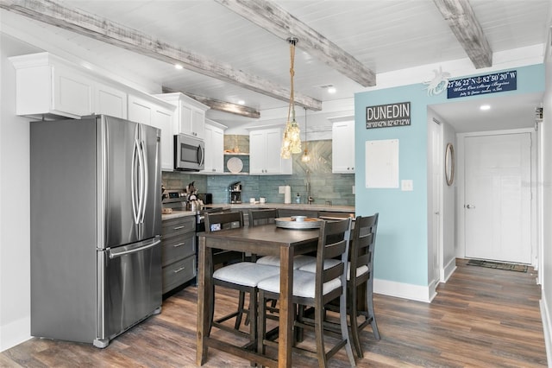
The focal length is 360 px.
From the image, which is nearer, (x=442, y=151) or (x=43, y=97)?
(x=43, y=97)

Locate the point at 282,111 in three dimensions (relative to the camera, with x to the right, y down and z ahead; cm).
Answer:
(11, -122, 611)

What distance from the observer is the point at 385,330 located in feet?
10.1

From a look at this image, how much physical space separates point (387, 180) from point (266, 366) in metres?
2.51

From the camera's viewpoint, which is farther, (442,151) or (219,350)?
(442,151)

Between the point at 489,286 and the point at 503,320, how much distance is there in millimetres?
1197

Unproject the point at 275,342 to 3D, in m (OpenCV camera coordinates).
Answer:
(0.00, 1.02, 2.35)

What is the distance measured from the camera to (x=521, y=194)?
552 cm

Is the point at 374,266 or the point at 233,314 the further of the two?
the point at 374,266

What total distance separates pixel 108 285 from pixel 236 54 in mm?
2424

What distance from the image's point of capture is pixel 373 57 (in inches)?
145

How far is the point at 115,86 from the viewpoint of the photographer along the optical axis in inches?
139

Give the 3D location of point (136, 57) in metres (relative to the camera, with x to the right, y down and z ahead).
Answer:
(-1.42, -1.28, 3.70)

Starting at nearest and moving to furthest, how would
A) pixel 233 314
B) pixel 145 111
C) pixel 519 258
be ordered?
pixel 233 314, pixel 145 111, pixel 519 258

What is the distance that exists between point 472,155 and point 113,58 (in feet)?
17.6

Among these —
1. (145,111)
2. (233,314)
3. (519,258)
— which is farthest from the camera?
(519,258)

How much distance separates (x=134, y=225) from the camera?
308cm

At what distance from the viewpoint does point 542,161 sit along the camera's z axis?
374cm

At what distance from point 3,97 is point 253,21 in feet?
6.49

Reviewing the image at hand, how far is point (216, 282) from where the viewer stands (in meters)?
2.60

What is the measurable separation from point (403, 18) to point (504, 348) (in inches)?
104

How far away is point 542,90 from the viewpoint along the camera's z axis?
3.34 meters

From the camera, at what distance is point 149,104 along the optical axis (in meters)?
4.09
